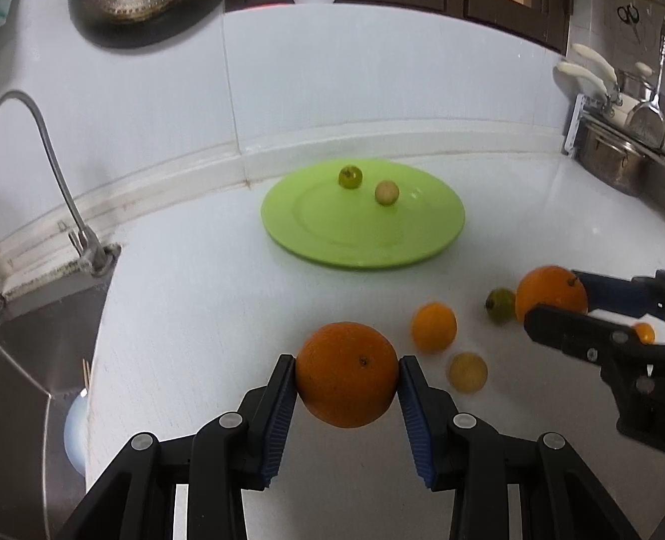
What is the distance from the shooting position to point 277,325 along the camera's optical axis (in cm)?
22.9

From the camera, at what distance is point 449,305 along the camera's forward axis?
0.236 m

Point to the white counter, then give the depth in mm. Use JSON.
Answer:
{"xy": [191, 306], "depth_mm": 247}

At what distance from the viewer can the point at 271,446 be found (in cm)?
7.3

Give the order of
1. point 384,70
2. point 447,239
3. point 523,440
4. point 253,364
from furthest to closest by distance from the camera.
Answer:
point 384,70, point 447,239, point 253,364, point 523,440

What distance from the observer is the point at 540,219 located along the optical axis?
33.2 centimetres

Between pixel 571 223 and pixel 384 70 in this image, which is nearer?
pixel 571 223

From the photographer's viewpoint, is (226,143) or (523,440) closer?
(523,440)

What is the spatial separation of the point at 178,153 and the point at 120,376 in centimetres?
29.8

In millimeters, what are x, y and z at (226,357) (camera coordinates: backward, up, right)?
(-209, -63, -78)

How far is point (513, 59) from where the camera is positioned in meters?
0.393

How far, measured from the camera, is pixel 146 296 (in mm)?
258

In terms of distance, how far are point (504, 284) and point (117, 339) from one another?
1.161ft

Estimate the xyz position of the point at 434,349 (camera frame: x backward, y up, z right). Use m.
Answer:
(-0.192, -0.053, 0.068)

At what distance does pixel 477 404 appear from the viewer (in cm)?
17.1

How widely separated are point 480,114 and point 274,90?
1.188ft

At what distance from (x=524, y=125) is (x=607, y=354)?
61.7cm

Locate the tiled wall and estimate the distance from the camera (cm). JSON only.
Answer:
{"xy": [350, 69], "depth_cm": 36.1}

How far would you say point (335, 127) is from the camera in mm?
414
